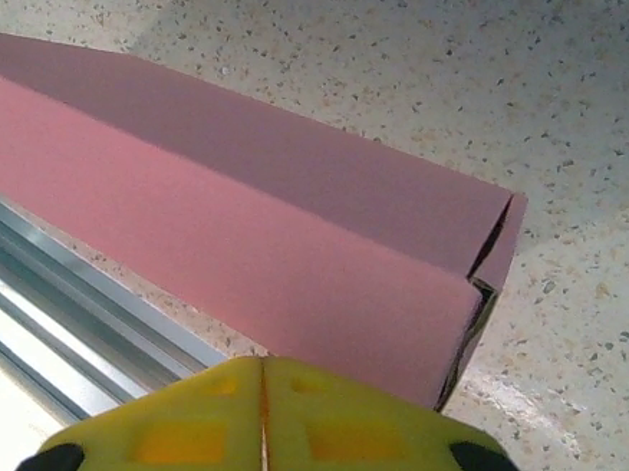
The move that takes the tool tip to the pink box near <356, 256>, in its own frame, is 1.7 centimetres right, 1.4 centimetres up and 1.6 centimetres forward.
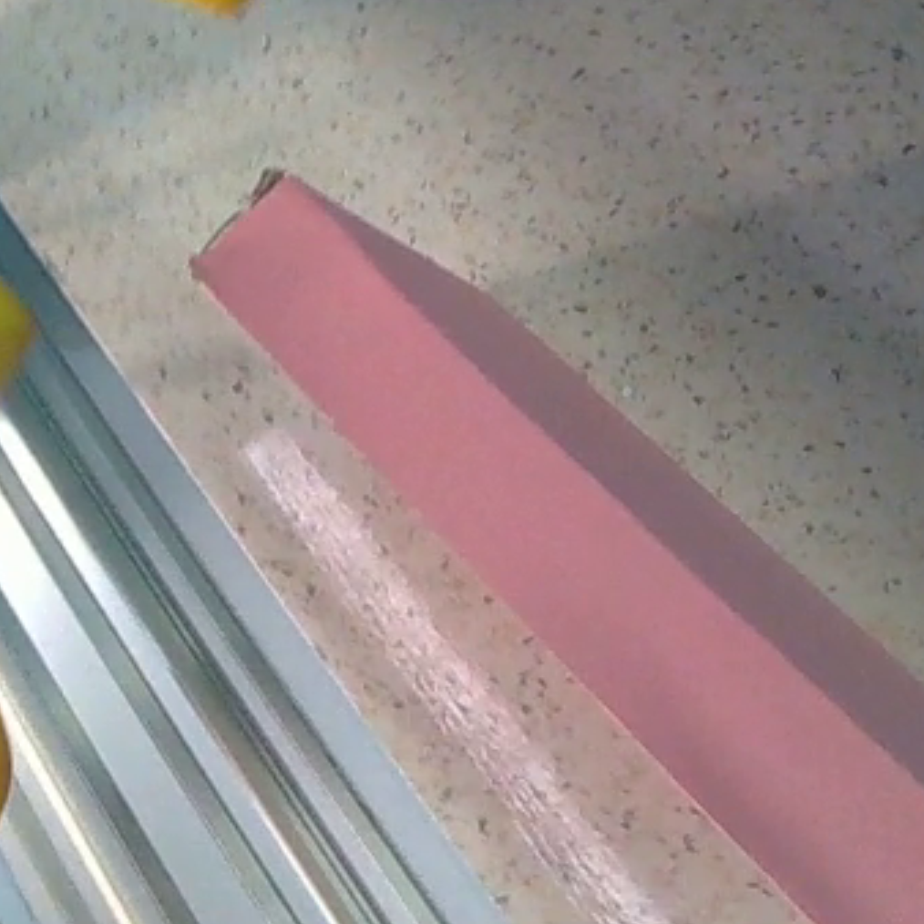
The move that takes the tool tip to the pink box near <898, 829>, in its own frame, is 5.7 centimetres right, 6.6 centimetres down and 4.0 centimetres forward.
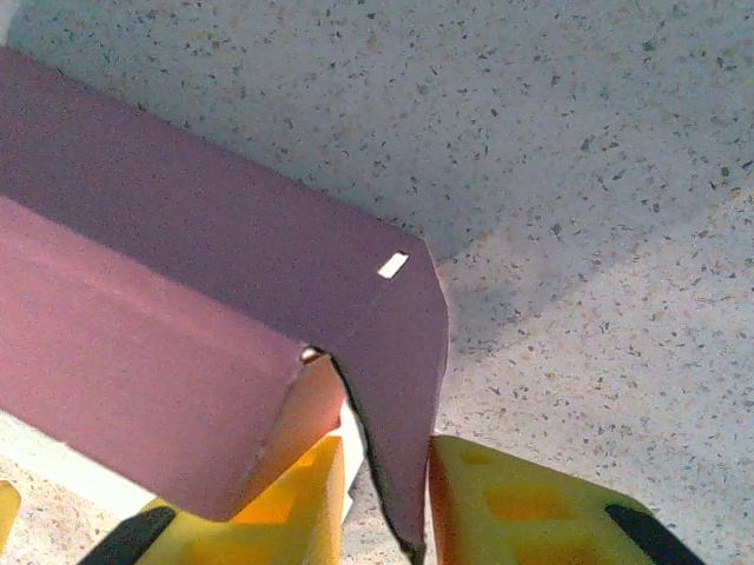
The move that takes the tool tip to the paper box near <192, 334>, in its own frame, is 2.7 centimetres left, 3.8 centimetres up and 1.4 centimetres back.
